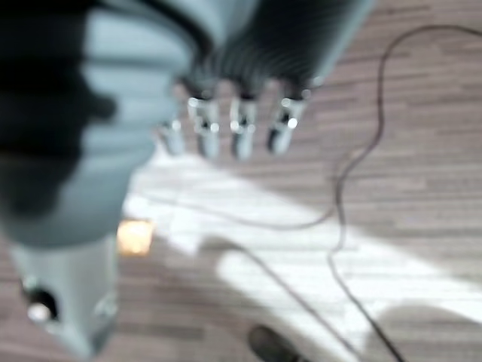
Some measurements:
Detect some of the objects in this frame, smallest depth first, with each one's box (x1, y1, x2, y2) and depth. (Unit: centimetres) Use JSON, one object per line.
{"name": "black cable", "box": [327, 25, 482, 362], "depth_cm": 59.4}
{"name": "small orange box", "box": [117, 219, 154, 256], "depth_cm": 59.9}

